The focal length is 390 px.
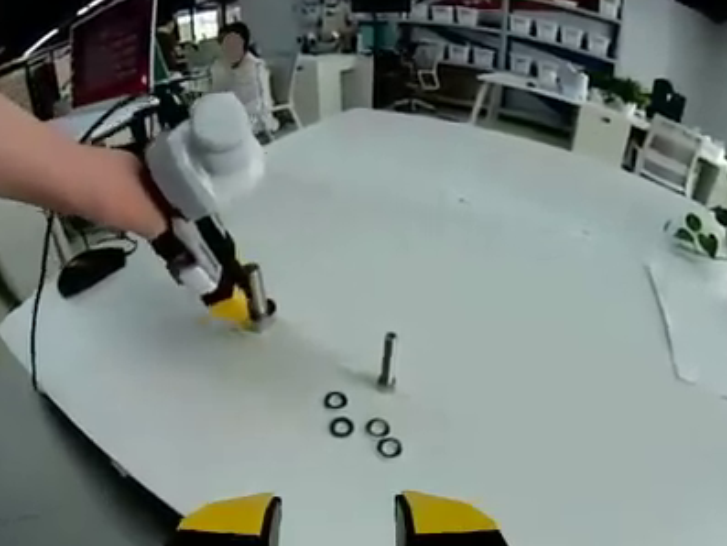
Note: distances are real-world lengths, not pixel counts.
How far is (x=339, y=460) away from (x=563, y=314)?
0.999ft

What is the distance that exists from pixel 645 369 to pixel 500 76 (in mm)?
3544

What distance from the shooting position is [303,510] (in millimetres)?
227

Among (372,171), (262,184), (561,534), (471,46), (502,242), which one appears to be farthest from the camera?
(471,46)

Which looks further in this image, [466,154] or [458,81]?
[458,81]

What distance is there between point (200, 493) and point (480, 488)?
20.8cm

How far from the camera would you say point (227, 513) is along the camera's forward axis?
0.08 metres

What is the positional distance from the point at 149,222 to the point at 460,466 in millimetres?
295

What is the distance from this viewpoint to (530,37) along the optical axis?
173.52 inches

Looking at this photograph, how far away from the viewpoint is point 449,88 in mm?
5187

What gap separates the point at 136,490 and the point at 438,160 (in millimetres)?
793

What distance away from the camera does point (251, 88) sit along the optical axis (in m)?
2.23

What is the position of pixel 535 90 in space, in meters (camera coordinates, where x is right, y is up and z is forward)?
(1.381, 1.475, 2.606)

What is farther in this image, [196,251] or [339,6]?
[339,6]

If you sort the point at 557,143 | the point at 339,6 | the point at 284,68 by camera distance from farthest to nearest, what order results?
the point at 339,6
the point at 557,143
the point at 284,68

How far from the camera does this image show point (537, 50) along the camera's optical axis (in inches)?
175.20

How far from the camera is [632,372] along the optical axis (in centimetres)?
33.4

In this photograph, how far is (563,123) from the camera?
439.7 cm

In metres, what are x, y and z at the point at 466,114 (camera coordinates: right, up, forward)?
(1.443, 2.213, 4.912)

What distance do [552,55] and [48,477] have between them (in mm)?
6114

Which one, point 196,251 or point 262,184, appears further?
point 262,184

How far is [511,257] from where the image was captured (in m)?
0.50

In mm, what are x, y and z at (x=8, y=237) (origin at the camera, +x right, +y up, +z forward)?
(-1704, 257, 1282)
